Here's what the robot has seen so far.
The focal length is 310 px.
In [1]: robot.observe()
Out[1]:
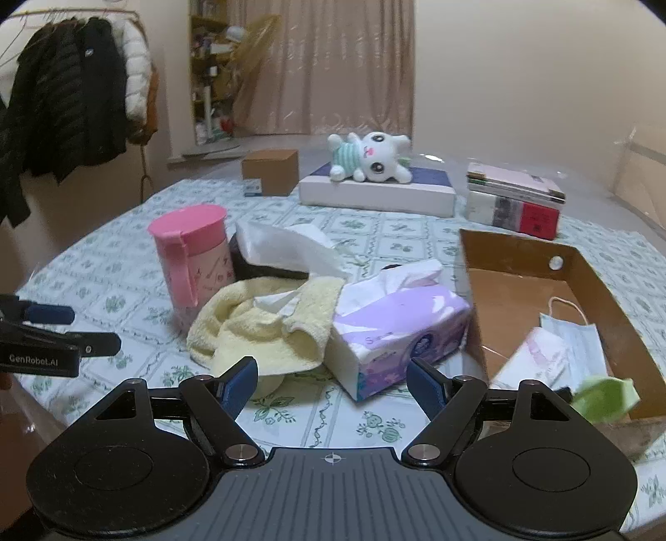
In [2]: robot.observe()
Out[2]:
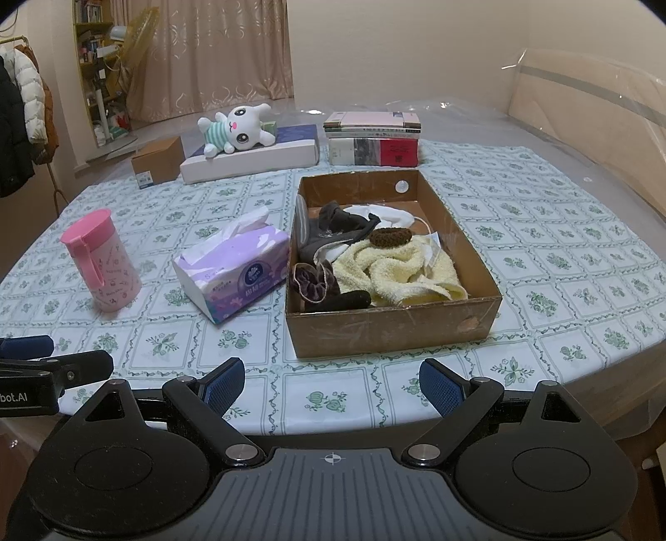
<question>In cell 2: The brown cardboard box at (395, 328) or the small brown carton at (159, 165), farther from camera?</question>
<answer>small brown carton</answer>
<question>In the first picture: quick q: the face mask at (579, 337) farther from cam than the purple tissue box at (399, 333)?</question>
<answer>yes</answer>
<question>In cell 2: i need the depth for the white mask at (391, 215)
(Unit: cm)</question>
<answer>45.8</answer>
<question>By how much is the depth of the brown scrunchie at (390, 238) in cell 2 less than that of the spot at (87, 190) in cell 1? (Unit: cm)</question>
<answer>80.7</answer>
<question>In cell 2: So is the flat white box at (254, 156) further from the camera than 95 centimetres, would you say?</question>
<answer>no</answer>
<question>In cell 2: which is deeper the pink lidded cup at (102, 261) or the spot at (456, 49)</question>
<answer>spot at (456, 49)</answer>
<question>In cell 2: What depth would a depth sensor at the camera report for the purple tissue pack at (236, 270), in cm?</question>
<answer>34.2</answer>
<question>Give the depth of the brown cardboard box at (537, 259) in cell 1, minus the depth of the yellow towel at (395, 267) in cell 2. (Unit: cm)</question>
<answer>8.0</answer>
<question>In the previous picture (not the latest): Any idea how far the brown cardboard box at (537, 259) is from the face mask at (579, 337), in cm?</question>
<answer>15.9</answer>
